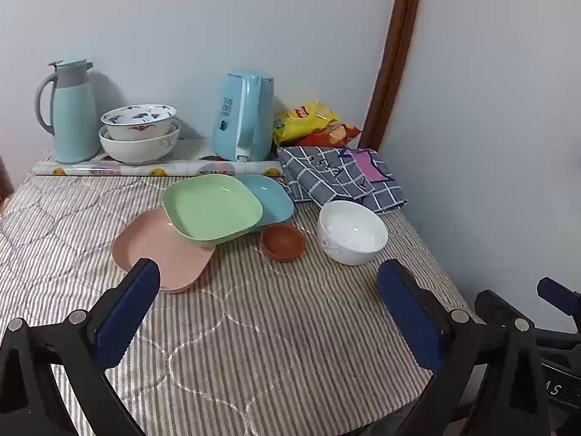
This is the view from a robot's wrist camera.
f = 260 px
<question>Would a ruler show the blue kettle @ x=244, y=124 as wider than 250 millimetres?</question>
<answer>nope</answer>
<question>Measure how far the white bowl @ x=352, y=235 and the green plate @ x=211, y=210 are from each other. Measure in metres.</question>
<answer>0.247 metres</answer>
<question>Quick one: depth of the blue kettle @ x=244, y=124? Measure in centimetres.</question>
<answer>49.1 centimetres</answer>
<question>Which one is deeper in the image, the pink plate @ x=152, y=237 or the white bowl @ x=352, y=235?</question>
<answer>the white bowl</answer>
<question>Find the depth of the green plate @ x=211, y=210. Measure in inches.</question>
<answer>16.2 inches</answer>
